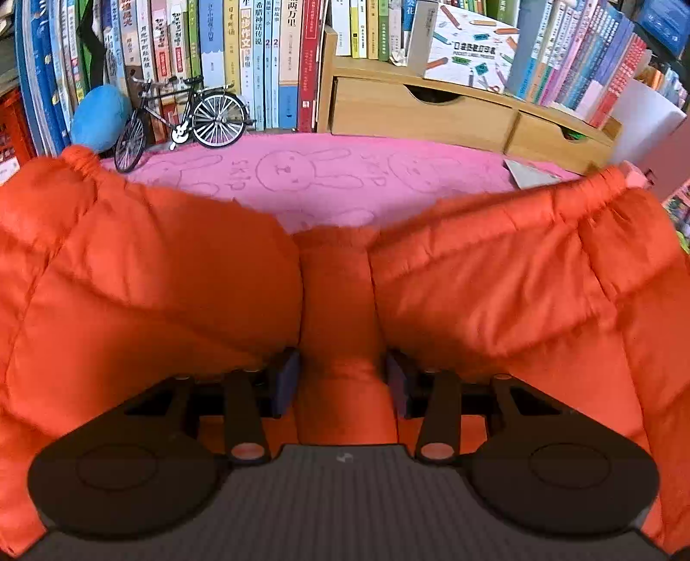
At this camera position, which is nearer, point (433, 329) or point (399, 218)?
point (433, 329)

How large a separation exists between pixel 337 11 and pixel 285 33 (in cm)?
7.3

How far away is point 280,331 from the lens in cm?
14.2

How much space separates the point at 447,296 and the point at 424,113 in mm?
269

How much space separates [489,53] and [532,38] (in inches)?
3.61

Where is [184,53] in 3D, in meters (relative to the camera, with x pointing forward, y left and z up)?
(0.252, 0.172, 0.245)

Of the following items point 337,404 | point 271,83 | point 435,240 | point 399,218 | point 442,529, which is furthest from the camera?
point 271,83

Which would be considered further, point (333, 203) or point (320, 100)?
point (320, 100)

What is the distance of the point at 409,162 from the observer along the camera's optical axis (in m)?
0.32

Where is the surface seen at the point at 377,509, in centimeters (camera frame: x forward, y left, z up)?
(4.5, -0.6, -3.9)

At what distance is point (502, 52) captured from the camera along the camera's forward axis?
26.8 cm

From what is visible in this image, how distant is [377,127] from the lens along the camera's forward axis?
332mm

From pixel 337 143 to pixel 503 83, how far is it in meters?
0.22

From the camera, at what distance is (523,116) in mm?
326

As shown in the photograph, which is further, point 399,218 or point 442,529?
point 399,218

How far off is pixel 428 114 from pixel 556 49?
8.69 inches

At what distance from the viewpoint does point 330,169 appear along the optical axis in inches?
11.76

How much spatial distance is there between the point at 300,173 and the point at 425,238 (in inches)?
6.97

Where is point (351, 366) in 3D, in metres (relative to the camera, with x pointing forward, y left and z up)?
(0.141, -0.003, -0.038)

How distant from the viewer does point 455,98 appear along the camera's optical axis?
1.041 ft

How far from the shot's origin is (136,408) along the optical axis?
0.226 feet

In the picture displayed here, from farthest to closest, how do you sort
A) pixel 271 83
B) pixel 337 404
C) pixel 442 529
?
pixel 271 83, pixel 337 404, pixel 442 529

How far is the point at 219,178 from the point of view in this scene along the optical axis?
10.92 inches
